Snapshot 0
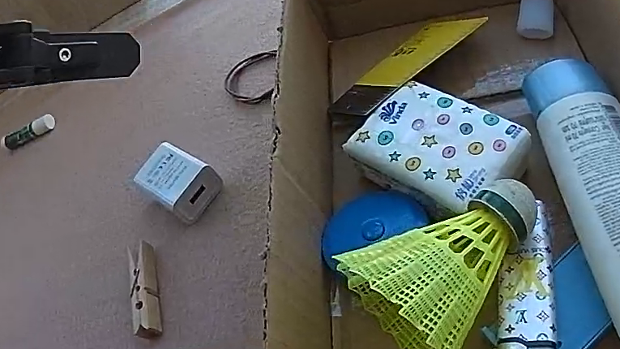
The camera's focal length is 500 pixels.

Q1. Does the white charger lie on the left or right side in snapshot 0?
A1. left

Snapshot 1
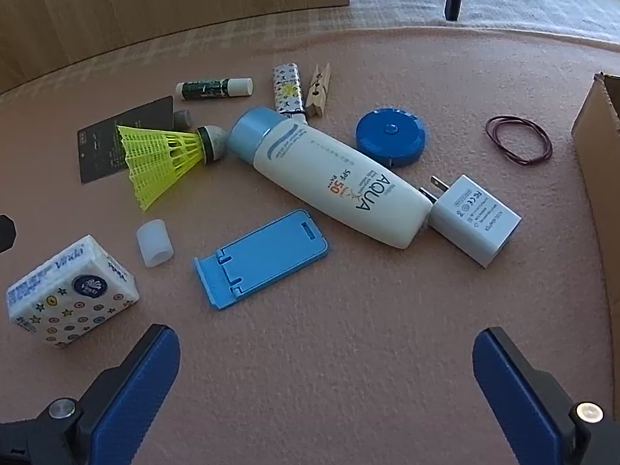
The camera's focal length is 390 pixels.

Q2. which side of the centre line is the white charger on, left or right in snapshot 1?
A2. right

